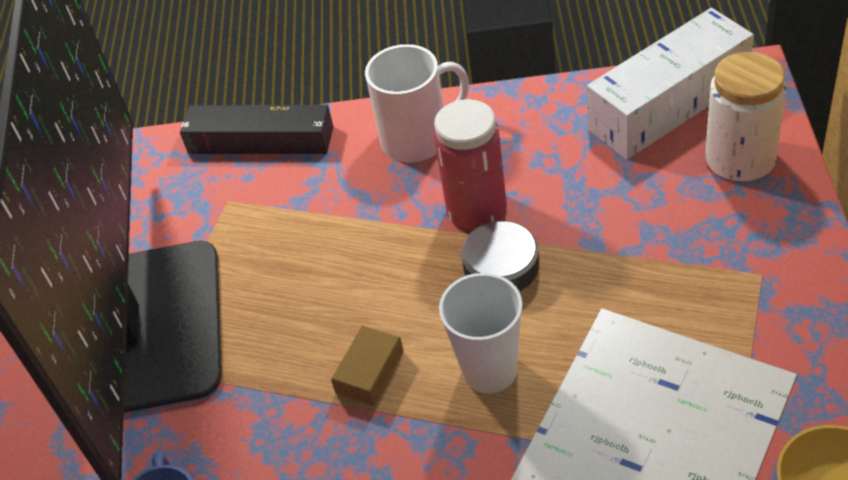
<question>Depth reading at the jar @ column 470, row 163?</question>
<answer>4.2 ft</answer>
<question>the depth at the box @ column 662, row 83?</question>
<answer>4.5 ft</answer>
<question>Say the depth of the cup @ column 483, row 317.</question>
<answer>4.0 ft</answer>
<question>Need depth of pixel column 574, row 144 from the camera.</question>
<answer>4.7 ft</answer>
<question>Taking depth into account, what's the distance between the box @ column 662, row 83 and pixel column 574, row 144?</question>
<answer>0.4 ft</answer>
